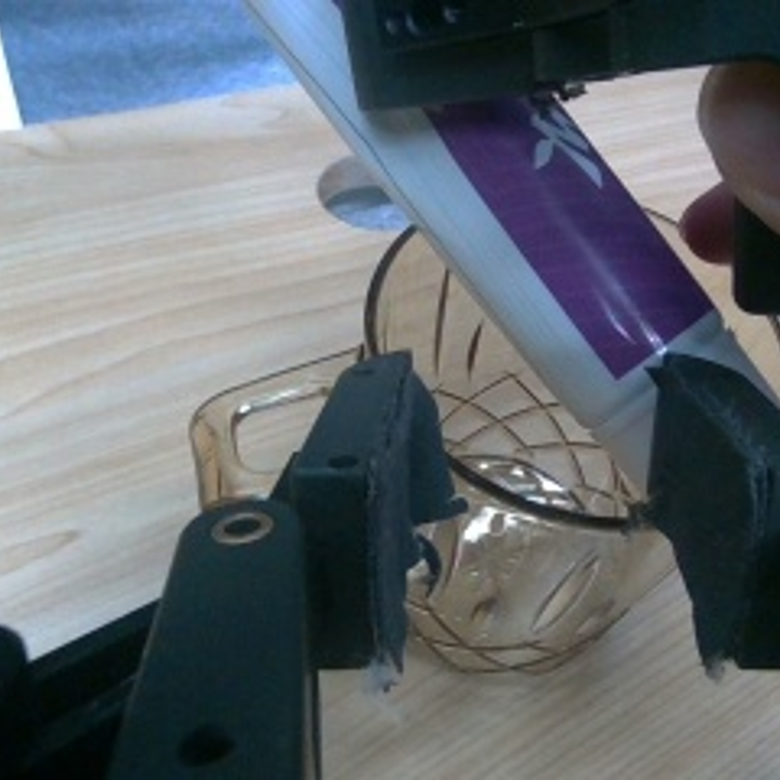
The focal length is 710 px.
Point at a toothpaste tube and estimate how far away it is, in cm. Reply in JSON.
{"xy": [498, 177], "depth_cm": 10.9}
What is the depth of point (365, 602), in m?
0.076
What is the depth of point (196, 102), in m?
0.315
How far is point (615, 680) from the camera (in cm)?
18.9
